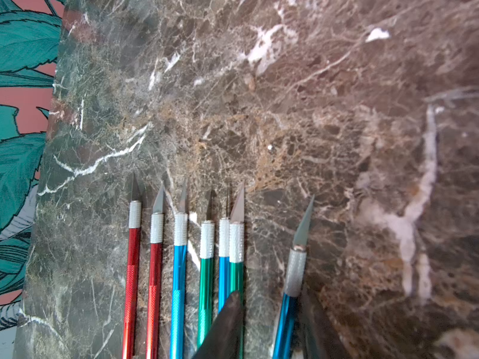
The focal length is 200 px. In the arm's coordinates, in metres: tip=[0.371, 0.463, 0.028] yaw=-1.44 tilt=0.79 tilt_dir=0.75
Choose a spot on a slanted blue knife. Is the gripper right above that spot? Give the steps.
Slanted blue knife: at (288, 307)
Spot straight below the gripper: (281, 292)
Gap right in the picture ≈ 0.007 m
Gap up in the picture ≈ -0.004 m
Picture right, in the arm's axes = (cos(yaw), sin(yaw)) = (cos(-1.44), sin(-1.44)) = (0.130, -0.991)
Picture up, in the arm's axes = (-sin(yaw), cos(yaw)) = (0.991, 0.130)
Move = gap right × picture right + gap up × picture up = 0.007 × (0.130, -0.991) + (-0.004) × (0.991, 0.130) = (-0.003, -0.007) m
Target = tip + move = (0.371, 0.463) + (-0.003, -0.007) = (0.368, 0.456) m
Distance to move = √((-0.003)² + (-0.007)²) = 0.008 m
Lined up (within 0.02 m)? 0.008 < 0.02, so yes
